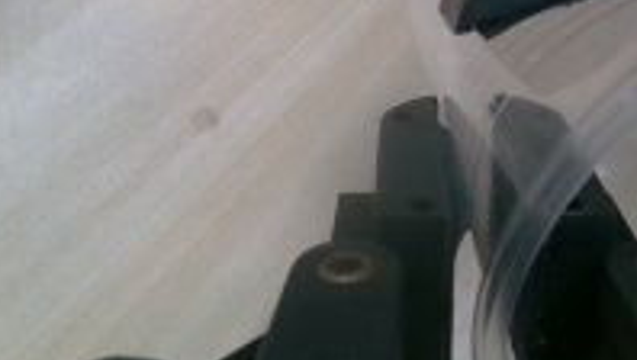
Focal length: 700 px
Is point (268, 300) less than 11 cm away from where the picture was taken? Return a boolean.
false
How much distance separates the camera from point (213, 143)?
From where the picture was taken, point (213, 143) is about 17.5 cm away.
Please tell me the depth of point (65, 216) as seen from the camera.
From the lens, point (65, 216) is about 15.9 cm away.
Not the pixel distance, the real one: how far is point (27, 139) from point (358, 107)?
Point (358, 107) lies at a distance from point (27, 139) of about 8.2 cm.
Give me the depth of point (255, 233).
Relative to the camera, point (255, 233) sits at a depth of 17.4 cm.
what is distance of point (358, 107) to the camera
In this image, the depth of point (358, 107) is roughly 19.3 cm.
